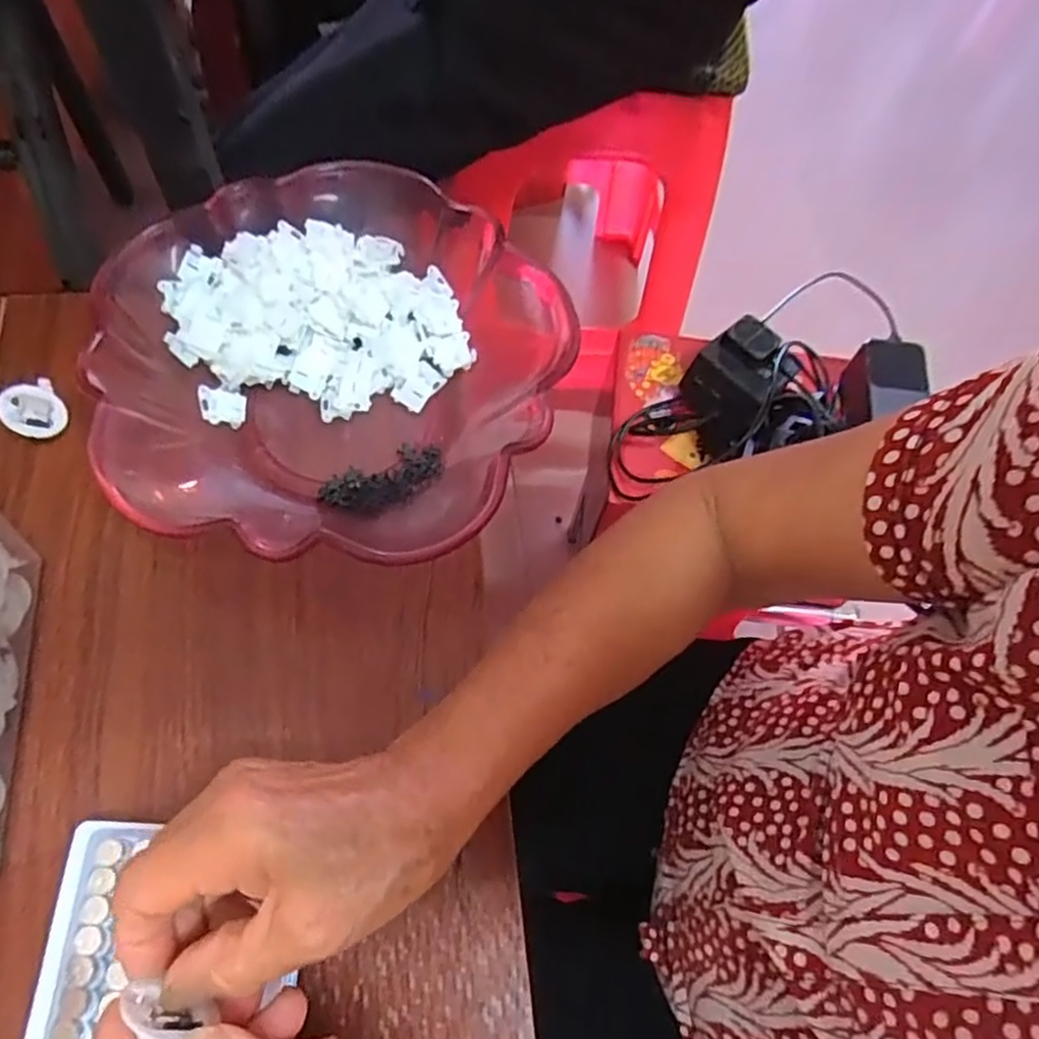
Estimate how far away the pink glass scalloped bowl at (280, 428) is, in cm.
38.6
